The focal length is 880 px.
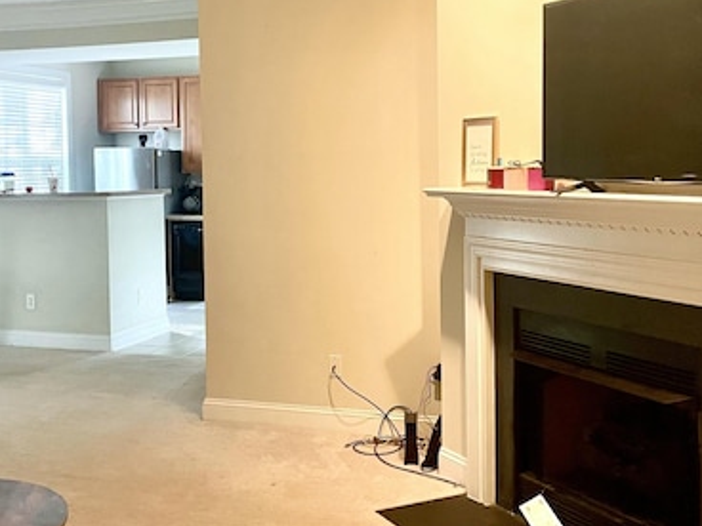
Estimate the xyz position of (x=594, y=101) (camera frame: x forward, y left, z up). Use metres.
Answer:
(2.80, -0.77, 0.51)

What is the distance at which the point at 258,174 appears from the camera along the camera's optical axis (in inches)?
177

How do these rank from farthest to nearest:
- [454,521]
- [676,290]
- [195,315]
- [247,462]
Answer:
[195,315]
[247,462]
[454,521]
[676,290]

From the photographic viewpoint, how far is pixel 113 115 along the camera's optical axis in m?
9.21

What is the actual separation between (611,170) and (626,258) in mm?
277

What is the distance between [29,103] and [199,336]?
3.09 m

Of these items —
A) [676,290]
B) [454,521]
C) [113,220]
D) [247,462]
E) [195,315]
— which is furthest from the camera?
[195,315]

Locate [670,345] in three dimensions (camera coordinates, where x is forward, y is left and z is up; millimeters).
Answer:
(2728, -968, -250)

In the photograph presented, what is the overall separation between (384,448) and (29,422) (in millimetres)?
1936

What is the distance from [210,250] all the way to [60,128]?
192 inches

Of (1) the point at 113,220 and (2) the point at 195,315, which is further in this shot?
(2) the point at 195,315

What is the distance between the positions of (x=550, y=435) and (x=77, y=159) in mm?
6953

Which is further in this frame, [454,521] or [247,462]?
[247,462]

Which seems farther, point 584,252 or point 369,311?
point 369,311

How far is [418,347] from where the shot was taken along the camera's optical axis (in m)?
4.36

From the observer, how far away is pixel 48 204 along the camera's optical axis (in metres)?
6.56

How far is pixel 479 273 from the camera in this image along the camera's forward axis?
3447mm

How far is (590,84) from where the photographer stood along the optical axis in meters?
2.81

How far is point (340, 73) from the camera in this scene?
4309 millimetres

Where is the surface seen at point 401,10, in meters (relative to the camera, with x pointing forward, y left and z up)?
(4.17, -0.24, 1.21)

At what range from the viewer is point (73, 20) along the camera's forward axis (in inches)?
247

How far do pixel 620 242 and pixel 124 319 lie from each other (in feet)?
15.3

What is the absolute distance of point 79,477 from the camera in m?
3.87
